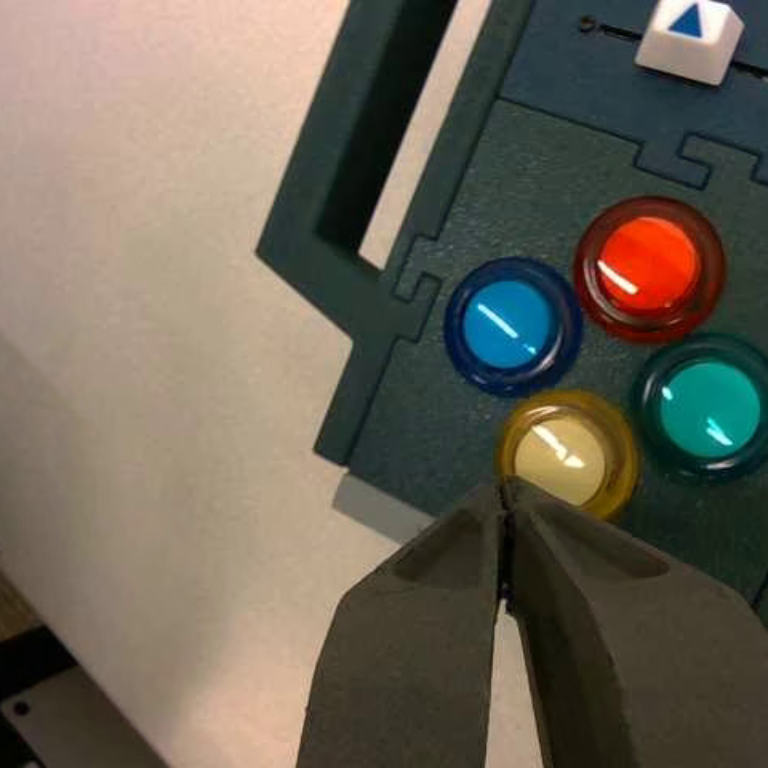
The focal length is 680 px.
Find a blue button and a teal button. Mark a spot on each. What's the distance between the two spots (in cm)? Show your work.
Blue button: at (509, 319), depth: about 15.3 cm
Teal button: at (708, 392), depth: about 14.1 cm
Offset across the image: about 4.4 cm
Depth offset = 15.3 - 14.1 = 1.2 cm
Straight-line distance = sqrt(offset across the image^2 + depth offset^2) = sqrt(4.4^2 + 1.2^2) = 4.6 cm
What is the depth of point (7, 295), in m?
0.311
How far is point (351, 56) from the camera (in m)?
0.172
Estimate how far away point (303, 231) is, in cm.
17.5
